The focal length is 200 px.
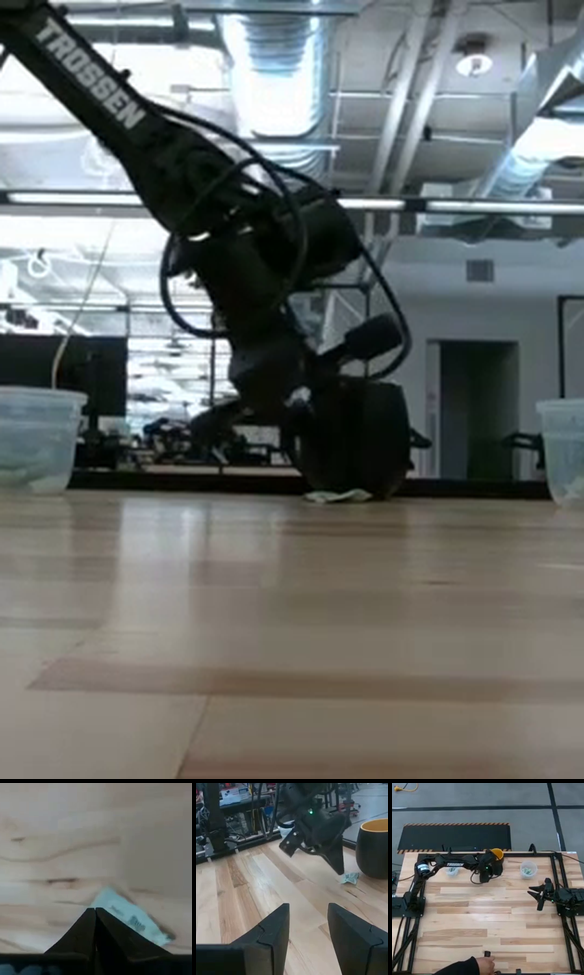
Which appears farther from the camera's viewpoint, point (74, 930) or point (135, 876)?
point (135, 876)

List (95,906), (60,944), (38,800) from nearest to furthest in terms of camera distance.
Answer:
(60,944) < (38,800) < (95,906)

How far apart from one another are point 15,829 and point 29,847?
0.015 meters

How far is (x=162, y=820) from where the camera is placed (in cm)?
9.3

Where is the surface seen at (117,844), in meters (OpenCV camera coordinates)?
(0.011, -0.019, 0.109)

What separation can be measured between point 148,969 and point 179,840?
0.069 m

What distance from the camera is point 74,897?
0.146 meters

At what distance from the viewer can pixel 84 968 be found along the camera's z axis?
0.035 metres

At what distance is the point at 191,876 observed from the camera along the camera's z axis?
0.103 meters

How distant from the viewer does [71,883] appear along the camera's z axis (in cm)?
14.0

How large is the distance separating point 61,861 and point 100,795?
5.2 cm

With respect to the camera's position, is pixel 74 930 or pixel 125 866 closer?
pixel 74 930

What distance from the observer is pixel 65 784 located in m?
0.101

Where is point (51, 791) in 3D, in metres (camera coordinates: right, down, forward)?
(-0.024, -0.048, 0.106)

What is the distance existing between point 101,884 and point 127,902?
0.020m

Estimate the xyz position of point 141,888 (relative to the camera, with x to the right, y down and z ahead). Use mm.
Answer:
(27, 6, 119)

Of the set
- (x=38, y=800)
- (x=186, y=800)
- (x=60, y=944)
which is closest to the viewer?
(x=60, y=944)

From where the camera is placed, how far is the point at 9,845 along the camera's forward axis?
5.63 inches

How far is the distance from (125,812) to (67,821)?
35mm

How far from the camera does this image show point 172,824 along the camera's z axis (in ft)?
0.304

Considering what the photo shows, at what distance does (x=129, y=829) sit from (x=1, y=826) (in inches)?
3.62

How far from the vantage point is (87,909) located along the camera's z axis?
10.0cm
